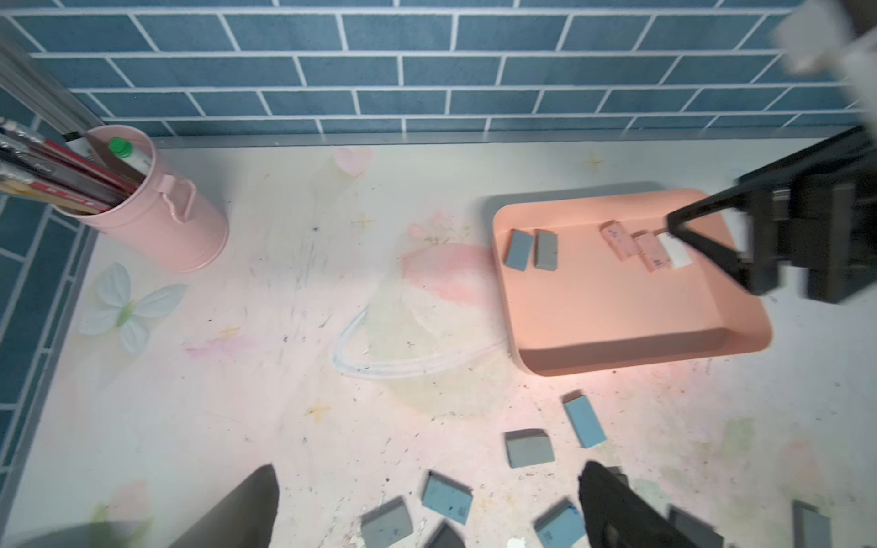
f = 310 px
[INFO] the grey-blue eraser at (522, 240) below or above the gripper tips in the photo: above
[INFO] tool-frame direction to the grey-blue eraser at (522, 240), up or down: down
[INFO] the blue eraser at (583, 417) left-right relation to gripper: right
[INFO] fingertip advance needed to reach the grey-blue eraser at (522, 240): 30.7 centimetres
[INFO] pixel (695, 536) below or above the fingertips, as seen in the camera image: below
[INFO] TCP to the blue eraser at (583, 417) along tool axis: 16.9 centimetres
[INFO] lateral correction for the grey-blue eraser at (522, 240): right
